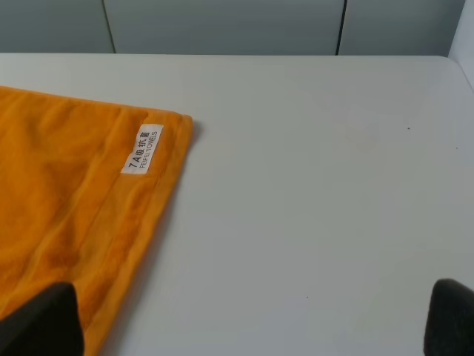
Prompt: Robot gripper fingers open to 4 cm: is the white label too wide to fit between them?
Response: No

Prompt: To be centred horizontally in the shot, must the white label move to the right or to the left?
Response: right

